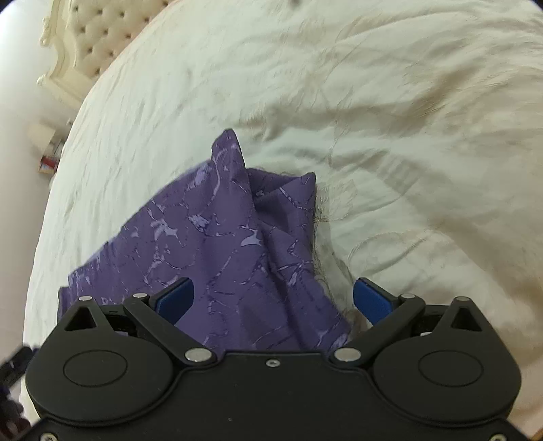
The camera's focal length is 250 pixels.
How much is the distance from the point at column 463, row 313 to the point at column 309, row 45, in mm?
274
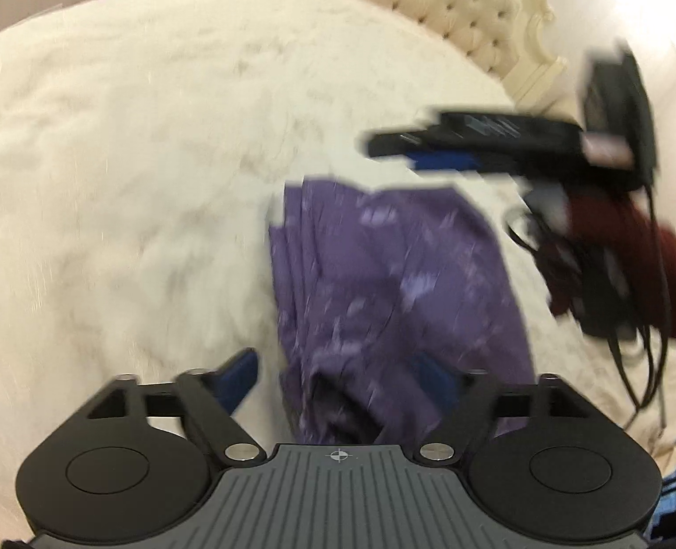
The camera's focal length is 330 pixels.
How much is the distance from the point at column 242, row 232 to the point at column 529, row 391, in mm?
214
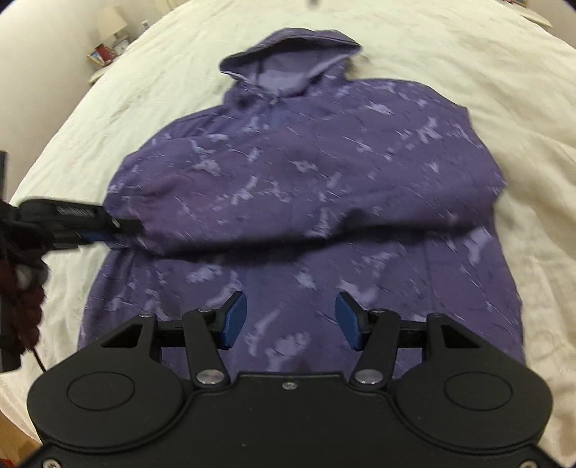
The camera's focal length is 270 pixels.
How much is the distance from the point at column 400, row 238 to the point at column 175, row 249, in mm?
208
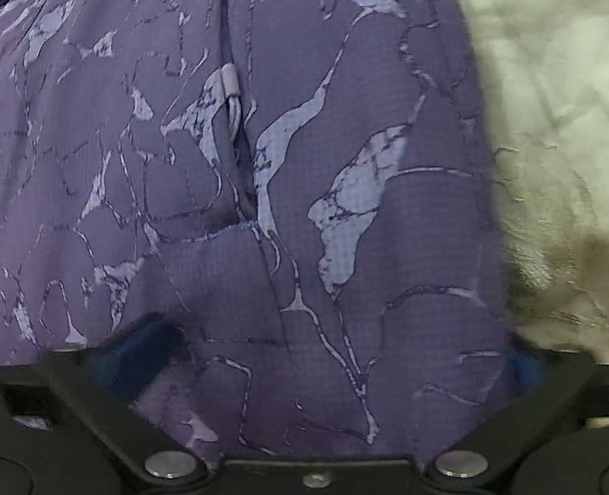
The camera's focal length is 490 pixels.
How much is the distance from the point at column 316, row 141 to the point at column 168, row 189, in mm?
50
